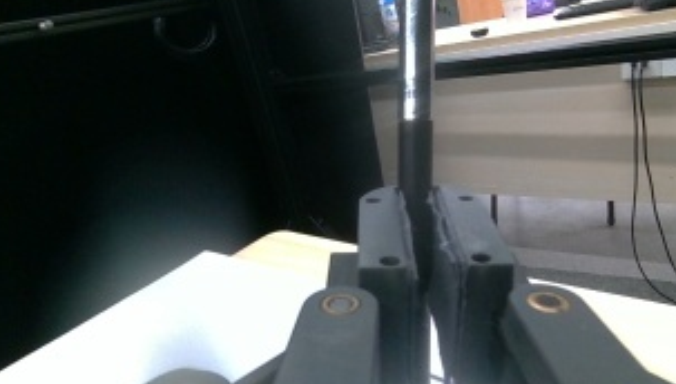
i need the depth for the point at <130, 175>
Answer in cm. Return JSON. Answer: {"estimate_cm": 128}
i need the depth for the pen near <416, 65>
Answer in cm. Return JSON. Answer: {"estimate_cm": 10}
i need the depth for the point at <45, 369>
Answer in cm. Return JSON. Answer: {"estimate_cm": 43}
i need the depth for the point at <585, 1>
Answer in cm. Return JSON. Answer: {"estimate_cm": 140}
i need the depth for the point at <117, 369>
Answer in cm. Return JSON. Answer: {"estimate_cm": 41}
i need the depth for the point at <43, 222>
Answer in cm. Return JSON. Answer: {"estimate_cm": 114}
